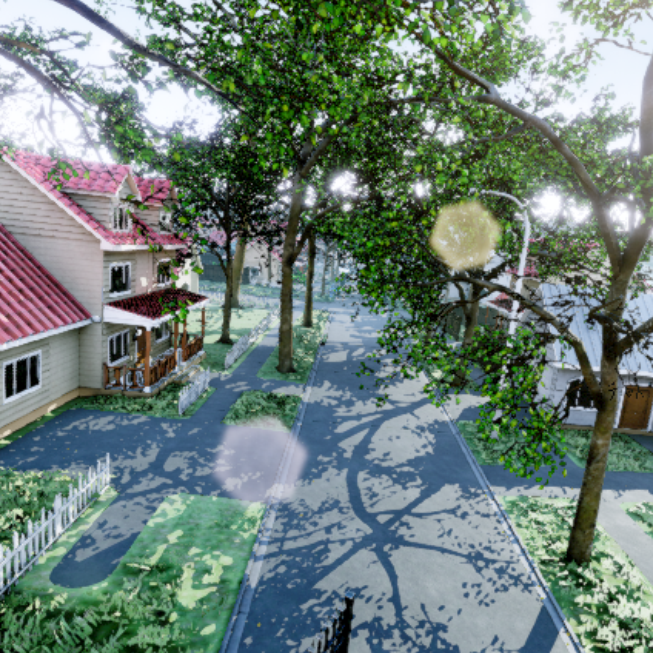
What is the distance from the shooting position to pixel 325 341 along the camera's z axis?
1509 inches

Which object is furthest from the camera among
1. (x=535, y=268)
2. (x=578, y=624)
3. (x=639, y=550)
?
(x=535, y=268)

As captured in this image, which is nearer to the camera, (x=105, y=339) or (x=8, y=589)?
(x=8, y=589)

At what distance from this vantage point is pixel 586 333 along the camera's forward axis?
21909 mm

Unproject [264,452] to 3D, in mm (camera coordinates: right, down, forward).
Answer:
(-2122, 4482, 17770)

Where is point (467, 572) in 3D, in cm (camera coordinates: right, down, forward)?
(351, 608, 1177)

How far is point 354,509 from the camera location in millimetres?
14391

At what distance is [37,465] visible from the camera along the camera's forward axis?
50.4 feet

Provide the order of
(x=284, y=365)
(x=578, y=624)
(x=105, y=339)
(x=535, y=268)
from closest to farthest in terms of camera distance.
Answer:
1. (x=578, y=624)
2. (x=105, y=339)
3. (x=284, y=365)
4. (x=535, y=268)

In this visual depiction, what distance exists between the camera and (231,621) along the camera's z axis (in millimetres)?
9955

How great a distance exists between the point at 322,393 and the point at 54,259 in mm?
12872

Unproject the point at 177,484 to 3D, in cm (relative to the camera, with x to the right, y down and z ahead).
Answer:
(-428, 467, 1499)

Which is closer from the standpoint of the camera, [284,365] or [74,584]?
[74,584]

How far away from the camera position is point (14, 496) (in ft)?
44.9

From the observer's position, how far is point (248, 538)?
12760mm

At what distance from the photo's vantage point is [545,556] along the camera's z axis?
40.7ft

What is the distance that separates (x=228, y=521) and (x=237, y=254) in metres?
37.2

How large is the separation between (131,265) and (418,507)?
1645 centimetres

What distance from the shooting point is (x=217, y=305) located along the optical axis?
162 ft

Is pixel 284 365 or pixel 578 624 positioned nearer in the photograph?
pixel 578 624

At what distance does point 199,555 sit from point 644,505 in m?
13.8

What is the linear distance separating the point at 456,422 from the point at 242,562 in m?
13.3

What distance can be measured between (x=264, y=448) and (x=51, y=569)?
7.75 metres
